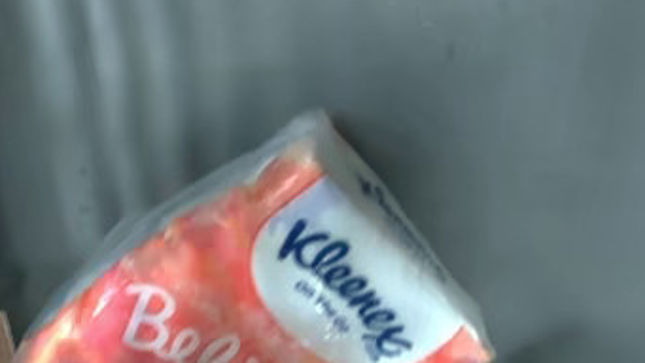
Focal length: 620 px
**What is the distance between the camera and the surface at x=401, y=186? Use a full sentence.**
From the lens, the surface at x=401, y=186 is about 12 cm away.

**So how far is the surface at x=72, y=303 from the surface at x=602, y=293? Use a full sentence.**
The surface at x=72, y=303 and the surface at x=602, y=293 are 10 cm apart.

**So which is further, the surface at x=602, y=293 or the surface at x=263, y=233? Use a full sentence.**
In this photo, of the surface at x=602, y=293 and the surface at x=263, y=233, the more distant one is the surface at x=602, y=293.

**quick q: the surface at x=97, y=329 farther from cam than the surface at x=34, y=214? Write 1 for yes and 0 for no.**
0

**From the viewpoint of this shot, is the surface at x=275, y=292 under 4 cm away? Write 1 for yes and 0 for no.**
0

**what depth is the surface at x=72, y=303 at
Use a full sentence.**
Looking through the camera, the surface at x=72, y=303 is about 10 cm away.

